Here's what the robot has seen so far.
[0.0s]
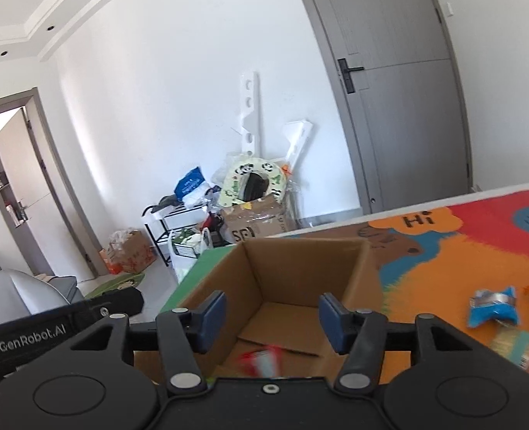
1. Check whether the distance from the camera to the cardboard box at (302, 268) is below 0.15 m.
no
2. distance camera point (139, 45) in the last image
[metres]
1.76
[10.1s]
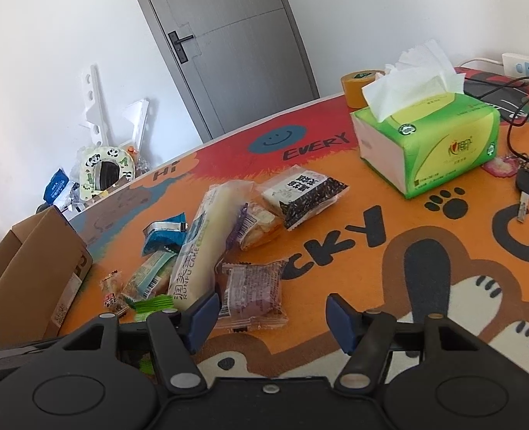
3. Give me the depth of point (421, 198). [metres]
0.23
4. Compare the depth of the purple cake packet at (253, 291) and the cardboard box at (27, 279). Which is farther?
cardboard box
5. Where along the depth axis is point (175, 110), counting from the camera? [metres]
1.77
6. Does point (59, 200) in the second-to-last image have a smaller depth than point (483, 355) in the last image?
no
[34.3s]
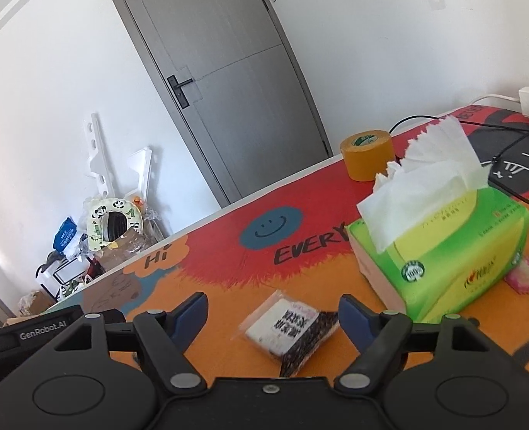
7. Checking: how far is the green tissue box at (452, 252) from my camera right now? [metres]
0.16
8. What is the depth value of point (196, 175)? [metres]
1.88
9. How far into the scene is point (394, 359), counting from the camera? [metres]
0.06
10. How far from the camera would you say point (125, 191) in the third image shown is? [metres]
1.81
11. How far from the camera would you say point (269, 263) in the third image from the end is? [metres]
0.34
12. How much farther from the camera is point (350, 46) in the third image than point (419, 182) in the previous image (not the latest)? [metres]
0.74
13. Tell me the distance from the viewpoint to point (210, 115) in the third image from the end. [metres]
1.90
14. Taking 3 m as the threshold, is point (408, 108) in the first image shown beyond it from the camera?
no
